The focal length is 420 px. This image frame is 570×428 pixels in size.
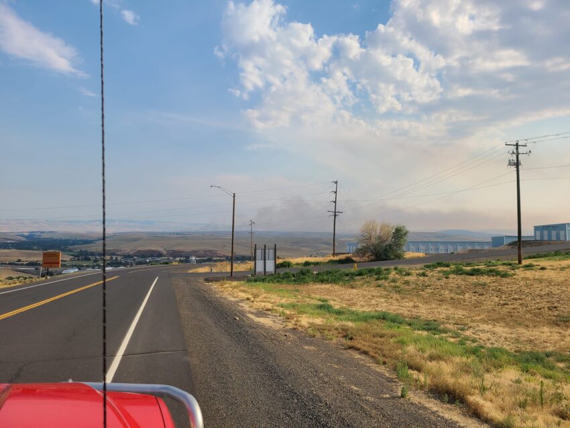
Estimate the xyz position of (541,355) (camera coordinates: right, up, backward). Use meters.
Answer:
(7.23, -3.98, -11.83)

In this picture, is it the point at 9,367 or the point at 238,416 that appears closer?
the point at 238,416

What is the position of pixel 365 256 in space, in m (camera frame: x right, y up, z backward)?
(13.28, -7.00, -69.00)

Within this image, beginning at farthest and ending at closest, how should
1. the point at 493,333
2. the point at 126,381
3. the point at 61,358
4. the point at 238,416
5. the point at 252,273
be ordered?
the point at 252,273, the point at 493,333, the point at 61,358, the point at 126,381, the point at 238,416

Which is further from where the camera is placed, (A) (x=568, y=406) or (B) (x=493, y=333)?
(B) (x=493, y=333)

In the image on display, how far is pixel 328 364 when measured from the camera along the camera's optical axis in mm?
9055

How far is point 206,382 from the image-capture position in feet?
24.0

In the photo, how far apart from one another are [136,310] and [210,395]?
11.7 metres

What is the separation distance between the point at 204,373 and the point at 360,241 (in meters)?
64.1

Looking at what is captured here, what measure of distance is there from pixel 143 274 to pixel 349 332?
37.1m

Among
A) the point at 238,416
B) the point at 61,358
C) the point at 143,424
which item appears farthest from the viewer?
the point at 61,358

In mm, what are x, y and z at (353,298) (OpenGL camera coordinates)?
(4376, -5453, -26984)

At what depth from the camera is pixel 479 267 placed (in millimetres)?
37719

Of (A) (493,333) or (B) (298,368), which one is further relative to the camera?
(A) (493,333)

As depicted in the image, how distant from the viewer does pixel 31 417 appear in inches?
90.2

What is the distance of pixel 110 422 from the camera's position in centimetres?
242

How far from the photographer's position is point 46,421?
2.30 meters

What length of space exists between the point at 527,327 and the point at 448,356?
966 centimetres

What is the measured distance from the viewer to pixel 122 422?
2459 millimetres

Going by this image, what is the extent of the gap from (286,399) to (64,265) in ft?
272

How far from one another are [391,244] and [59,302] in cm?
5598

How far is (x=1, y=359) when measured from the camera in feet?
28.9

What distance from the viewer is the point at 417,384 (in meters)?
7.89
